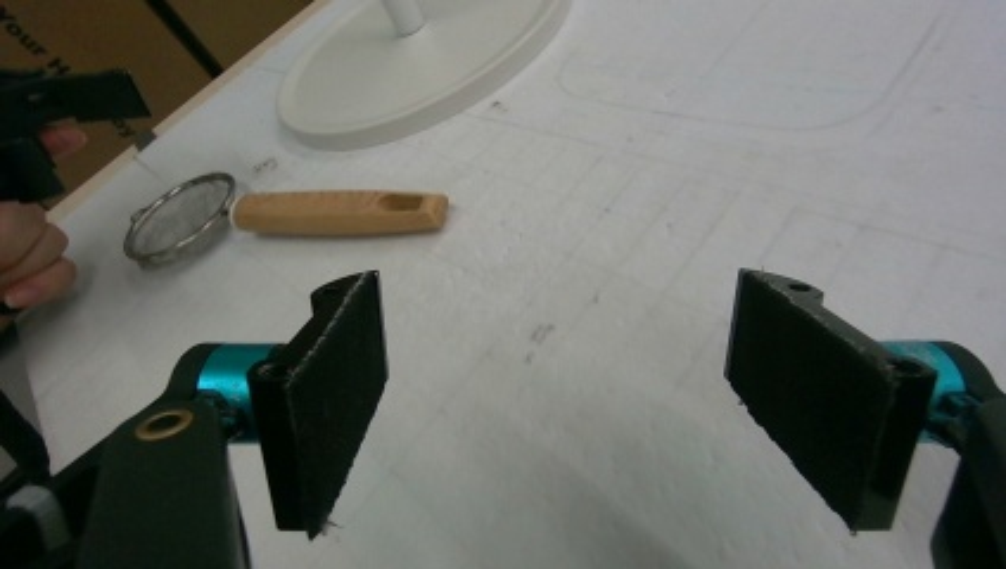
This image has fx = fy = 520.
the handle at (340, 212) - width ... 2.1 cm.
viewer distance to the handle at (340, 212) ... 23.0 cm.
